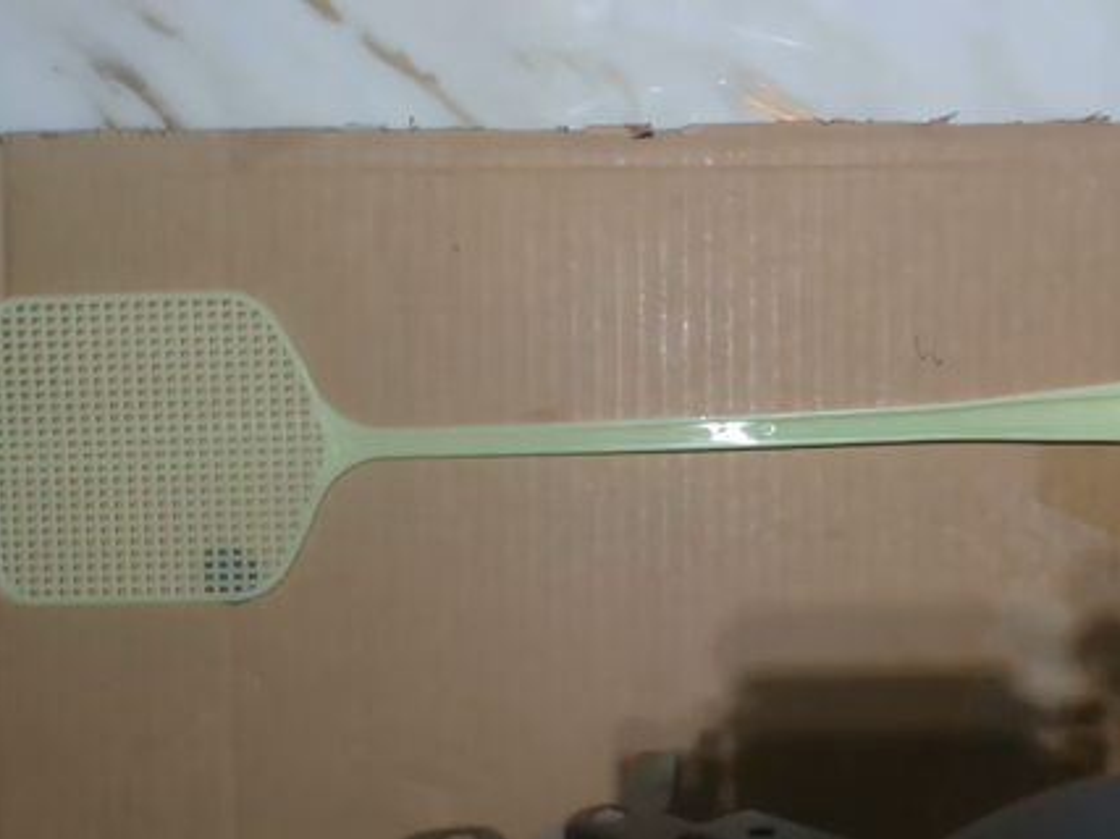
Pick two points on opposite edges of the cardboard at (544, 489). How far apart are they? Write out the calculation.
Actual span ≈ 24.6 cm
Edge pixels: (540, 134), (548, 824)
Apparent span = √((548 - 540)² + (824 - 134)²) = 690 px
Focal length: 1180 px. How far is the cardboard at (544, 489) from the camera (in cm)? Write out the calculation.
Depth = focal length · actual span / apparent span = 1180 · 24.6 / 690 = 42.1 cm
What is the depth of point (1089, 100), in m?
0.421
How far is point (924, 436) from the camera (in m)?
0.418
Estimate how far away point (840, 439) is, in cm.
41.9
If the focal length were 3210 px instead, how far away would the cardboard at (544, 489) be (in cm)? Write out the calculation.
Depth = focal length · actual span / apparent span = 3210 · 24.6 / 690 = 114.4 cm
